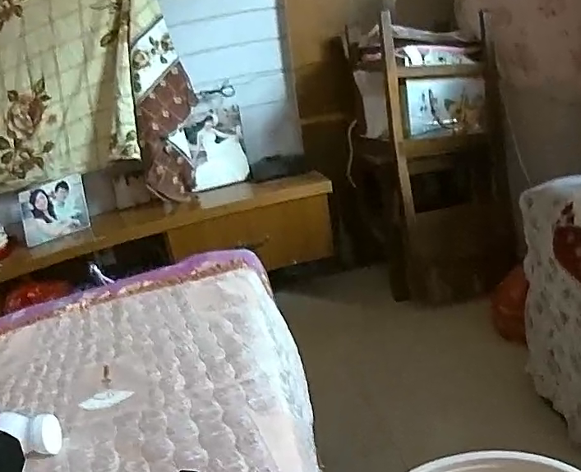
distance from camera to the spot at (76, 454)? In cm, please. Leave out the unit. 43.8
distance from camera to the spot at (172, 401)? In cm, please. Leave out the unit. 49.7
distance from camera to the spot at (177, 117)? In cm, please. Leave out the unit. 163.8
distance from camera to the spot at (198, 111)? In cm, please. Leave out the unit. 182.7
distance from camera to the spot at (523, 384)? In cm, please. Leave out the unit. 107.8
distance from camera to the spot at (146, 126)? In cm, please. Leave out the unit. 156.9
